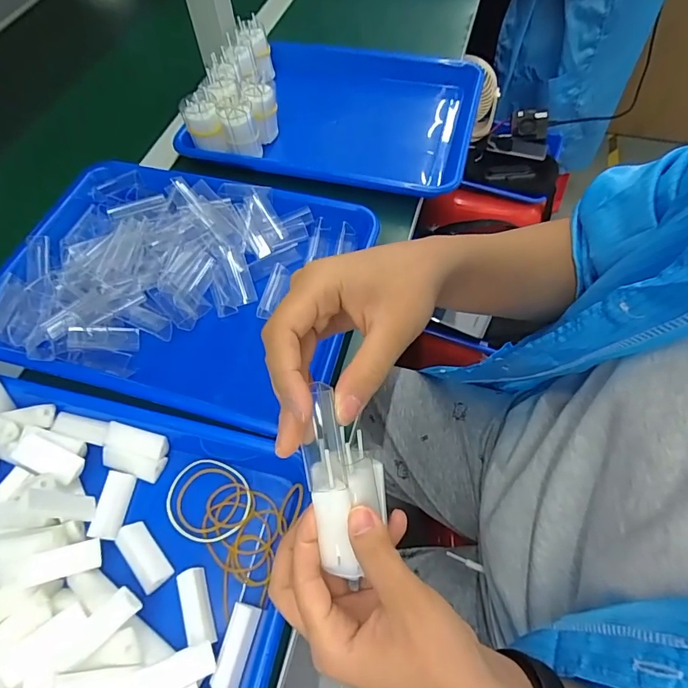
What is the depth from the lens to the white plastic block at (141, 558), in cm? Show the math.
Edges: (125, 525), (161, 585)
True size across the line of sight ~ 4.9 cm
Apparent size = sqrt((161 - 125)**2 + (585 - 525)**2) = 70 px
Focal length ~ 450 px
Depth = focal length * true size / apparent size = 450 * 4.9 / 70 = 31.5 cm
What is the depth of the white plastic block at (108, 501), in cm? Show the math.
Edges: (124, 473), (100, 539)
True size across the line of sight ~ 5.1 cm
Apparent size = sqrt((124 - 100)**2 + (539 - 473)**2) = 70 px
Depth = focal length * true size / apparent size = 450 * 5.1 / 70 = 32.8 cm
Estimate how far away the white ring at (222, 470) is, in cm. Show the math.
Edges: (165, 501), (253, 501)
True size across the line of sight ~ 6.6 cm
Apparent size = 253 - 165 = 88 px
Depth = focal length * true size / apparent size = 450 * 6.6 / 88 = 33.8 cm
